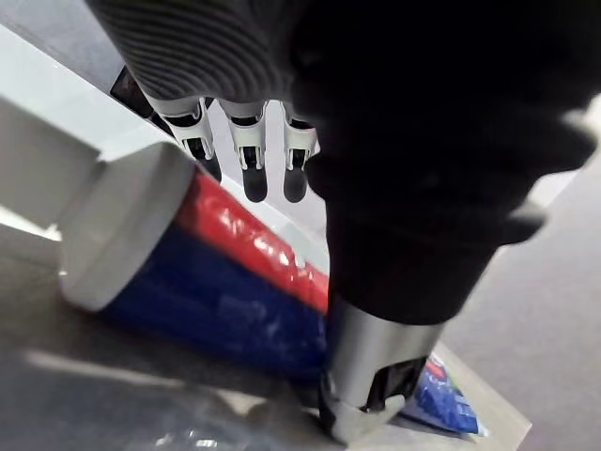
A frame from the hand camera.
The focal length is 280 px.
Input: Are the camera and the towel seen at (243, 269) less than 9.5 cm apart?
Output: no towel in this image
Input: Depth reading at the tube seen at (225, 283)?
Output: 6.7 cm
